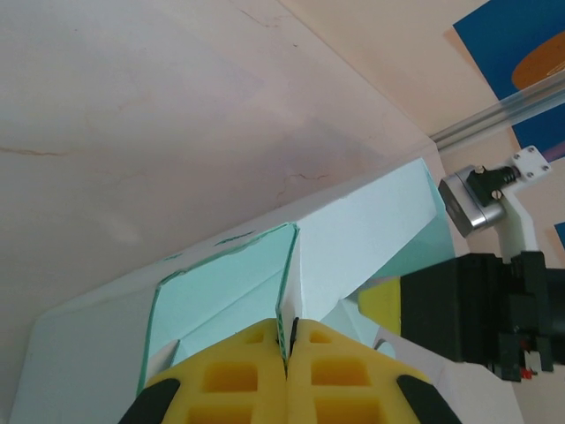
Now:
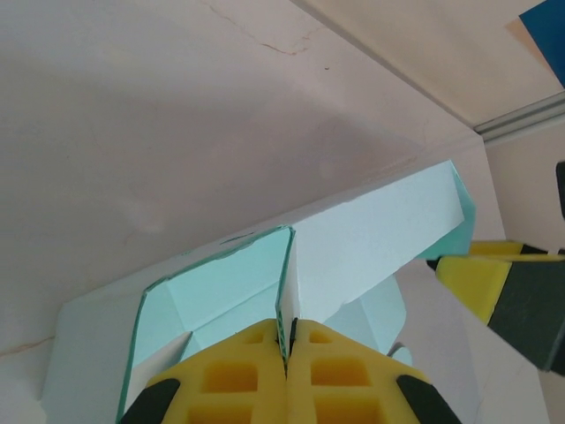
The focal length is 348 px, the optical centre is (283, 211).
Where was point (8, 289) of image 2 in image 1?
[15, 106]
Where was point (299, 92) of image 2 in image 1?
[272, 54]
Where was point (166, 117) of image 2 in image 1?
[158, 33]
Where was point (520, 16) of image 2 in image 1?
[454, 25]
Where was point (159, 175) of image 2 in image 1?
[150, 71]
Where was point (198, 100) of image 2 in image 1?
[185, 30]
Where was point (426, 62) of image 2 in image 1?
[382, 65]
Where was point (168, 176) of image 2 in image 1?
[158, 74]
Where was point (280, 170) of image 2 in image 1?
[255, 104]
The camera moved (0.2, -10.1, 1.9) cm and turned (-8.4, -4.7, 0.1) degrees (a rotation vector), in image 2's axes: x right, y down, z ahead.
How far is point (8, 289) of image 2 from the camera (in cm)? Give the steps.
Match in image 1: (15, 106)
Lens distortion: small
Corrected for the turn = (15, 106) rotated by (8.4, 4.7, -0.1) degrees = (45, 56)
Parallax in y = 56 - 289 = -233 px
Pixels from centre = 56 - 211 = -155 px
Depth = (focal length * move down - pixels from centre * move ahead) / parallax = (348 * (-10.1) - (-155) * 1.9) / (-233) = (-3514.8 - (-294.5)) / (-233) = -3220.3 / (-233) = 13.8 cm
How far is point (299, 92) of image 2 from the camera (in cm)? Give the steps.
Match in image 1: (272, 54)
Lens distortion: small
Corrected for the turn = (272, 54) rotated by (8.4, 4.7, -0.1) degrees = (301, -12)
Parallax in y = -12 - 92 = -104 px
Pixels from centre = -12 - 211 = -223 px
Depth = (focal length * move down - pixels from centre * move ahead) / parallax = (348 * (-10.1) - (-223) * 1.9) / (-104) = (-3514.8 - (-423.7)) / (-104) = -3091.1 / (-104) = 29.7 cm
